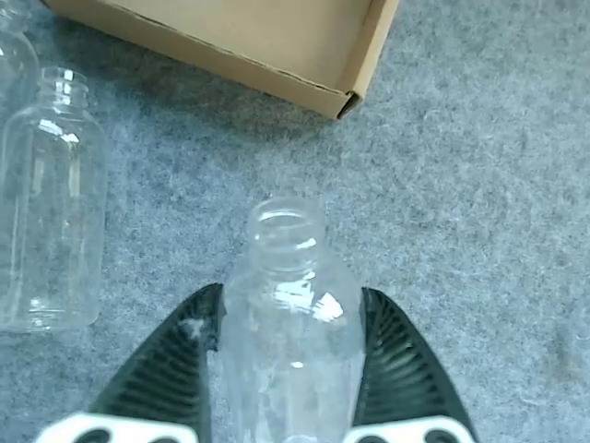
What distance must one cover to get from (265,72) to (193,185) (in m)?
0.067

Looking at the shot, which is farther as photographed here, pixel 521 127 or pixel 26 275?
pixel 521 127

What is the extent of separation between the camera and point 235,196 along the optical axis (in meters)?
0.209

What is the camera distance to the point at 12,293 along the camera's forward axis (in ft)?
0.648

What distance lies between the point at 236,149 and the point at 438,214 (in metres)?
0.111

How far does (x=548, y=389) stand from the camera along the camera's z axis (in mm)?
227

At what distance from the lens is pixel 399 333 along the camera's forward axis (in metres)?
0.100

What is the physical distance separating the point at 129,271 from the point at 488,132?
0.651ft

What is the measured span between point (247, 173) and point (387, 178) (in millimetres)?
73

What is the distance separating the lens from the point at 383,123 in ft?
0.713

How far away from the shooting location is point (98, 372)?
20.2cm

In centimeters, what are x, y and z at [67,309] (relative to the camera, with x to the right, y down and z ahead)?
(-11.4, 4.2, 20.0)

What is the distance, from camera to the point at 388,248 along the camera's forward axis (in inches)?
8.56

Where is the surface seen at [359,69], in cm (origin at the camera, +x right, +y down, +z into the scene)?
(2.2, -6.3, 17.3)

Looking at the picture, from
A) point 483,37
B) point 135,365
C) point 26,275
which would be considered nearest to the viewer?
point 135,365

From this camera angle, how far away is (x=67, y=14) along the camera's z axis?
0.630 feet

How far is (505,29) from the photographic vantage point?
224mm

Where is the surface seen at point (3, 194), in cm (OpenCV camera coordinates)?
(-14.4, -1.3, 19.7)

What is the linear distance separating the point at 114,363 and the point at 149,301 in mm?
34

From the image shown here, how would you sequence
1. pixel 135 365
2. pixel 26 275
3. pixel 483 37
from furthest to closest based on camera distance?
1. pixel 483 37
2. pixel 26 275
3. pixel 135 365

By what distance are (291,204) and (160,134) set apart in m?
0.073

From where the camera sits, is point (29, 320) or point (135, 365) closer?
point (135, 365)
